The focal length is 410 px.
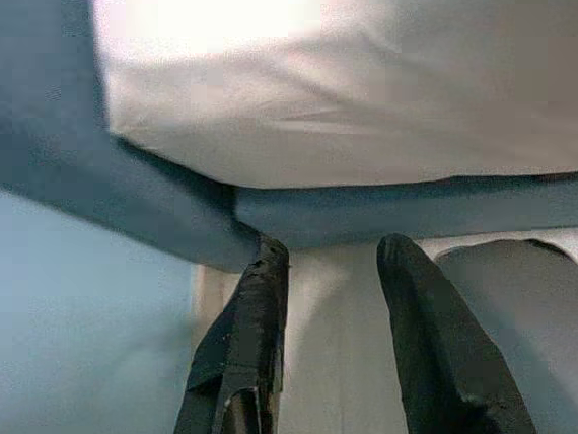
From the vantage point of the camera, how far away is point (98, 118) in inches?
10.84

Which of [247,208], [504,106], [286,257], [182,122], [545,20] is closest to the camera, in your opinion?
[286,257]

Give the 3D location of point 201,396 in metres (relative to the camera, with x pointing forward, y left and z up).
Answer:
(0.063, 0.013, -0.027)

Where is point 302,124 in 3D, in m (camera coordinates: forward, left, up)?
(0.258, -0.009, 0.058)

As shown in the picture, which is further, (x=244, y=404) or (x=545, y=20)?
(x=545, y=20)

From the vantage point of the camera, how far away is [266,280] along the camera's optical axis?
8.3cm

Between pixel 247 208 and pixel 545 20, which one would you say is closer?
pixel 545 20

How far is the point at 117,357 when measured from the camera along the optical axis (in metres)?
0.465

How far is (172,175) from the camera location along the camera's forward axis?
0.368 meters

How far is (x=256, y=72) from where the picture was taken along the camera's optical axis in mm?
225

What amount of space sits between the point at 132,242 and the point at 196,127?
24.7 centimetres

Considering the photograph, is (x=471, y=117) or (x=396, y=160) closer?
(x=471, y=117)

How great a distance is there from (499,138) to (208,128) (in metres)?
0.189

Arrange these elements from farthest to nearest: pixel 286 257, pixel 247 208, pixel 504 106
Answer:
pixel 247 208, pixel 504 106, pixel 286 257

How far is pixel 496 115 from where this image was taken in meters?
0.239

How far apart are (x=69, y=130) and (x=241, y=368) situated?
25.4cm

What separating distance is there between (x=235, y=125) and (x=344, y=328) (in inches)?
17.35

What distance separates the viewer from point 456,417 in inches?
2.42

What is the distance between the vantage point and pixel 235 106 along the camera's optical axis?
0.249m

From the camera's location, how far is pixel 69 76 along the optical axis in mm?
251

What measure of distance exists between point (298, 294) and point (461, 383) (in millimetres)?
605

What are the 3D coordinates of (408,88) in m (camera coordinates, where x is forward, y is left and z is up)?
(0.223, -0.065, 0.069)

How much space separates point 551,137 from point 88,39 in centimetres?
30.2
